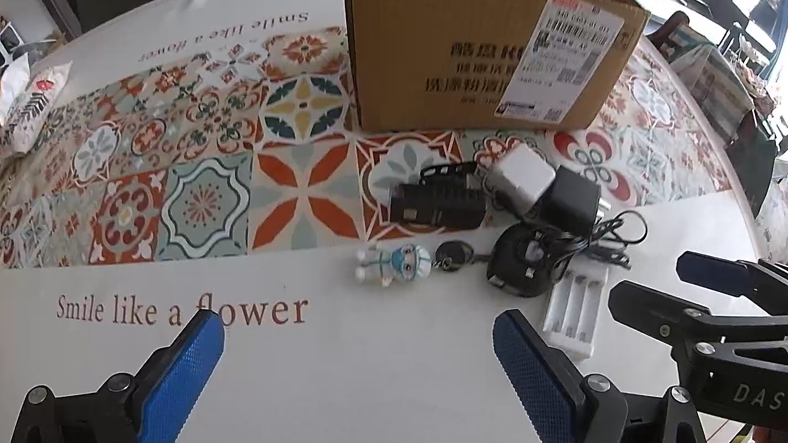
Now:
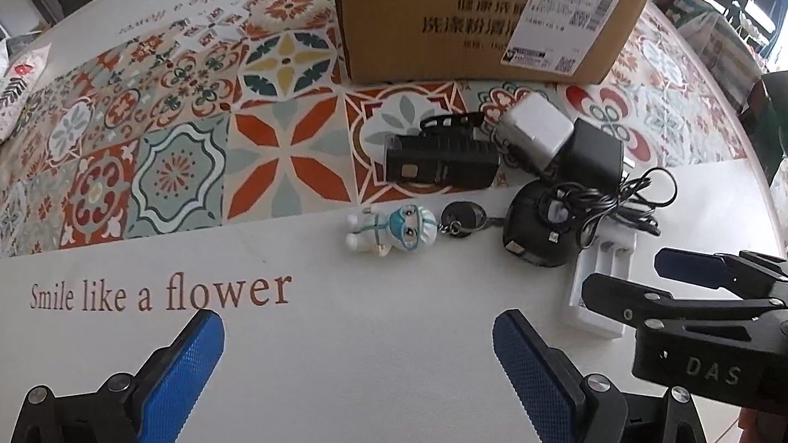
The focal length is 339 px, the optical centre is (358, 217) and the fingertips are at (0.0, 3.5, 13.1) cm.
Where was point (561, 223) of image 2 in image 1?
[537, 261]
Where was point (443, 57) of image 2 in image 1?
[442, 111]
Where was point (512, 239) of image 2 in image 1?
[494, 273]
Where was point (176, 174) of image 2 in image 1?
[204, 205]
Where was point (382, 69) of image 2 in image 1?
[388, 121]
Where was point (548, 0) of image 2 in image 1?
[538, 61]
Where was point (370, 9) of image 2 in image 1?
[380, 72]
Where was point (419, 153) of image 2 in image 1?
[418, 200]
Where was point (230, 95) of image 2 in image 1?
[252, 135]
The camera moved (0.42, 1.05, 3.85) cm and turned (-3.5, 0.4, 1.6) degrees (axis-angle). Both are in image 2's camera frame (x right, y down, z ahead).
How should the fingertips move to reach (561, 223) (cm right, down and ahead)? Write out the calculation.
In image 1: (537, 261)
Lens distortion: too large to triangulate
Estimated depth ≈ 17.1 cm
Right of the camera ≈ 11.8 cm
Down from the camera ≈ 0.3 cm
From the fingertips = (right, down, depth) - fingertips = (11.8, 0.3, 17.1) - (0.0, 3.5, 13.1) = (11.8, -3.2, 4.0) cm
If I closed now, would that point be between the fingertips? no
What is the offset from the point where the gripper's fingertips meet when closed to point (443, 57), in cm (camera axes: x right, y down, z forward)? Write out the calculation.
In image 1: (442, 111)
Lens distortion: too large to triangulate
Estimated depth ≈ 22.2 cm
Right of the camera ≈ 6.2 cm
Down from the camera ≈ -11.7 cm
From the fingertips = (right, down, depth) - fingertips = (6.2, -11.7, 22.2) - (0.0, 3.5, 13.1) = (6.2, -15.2, 9.1) cm
If I closed now, would that point be between the fingertips? no
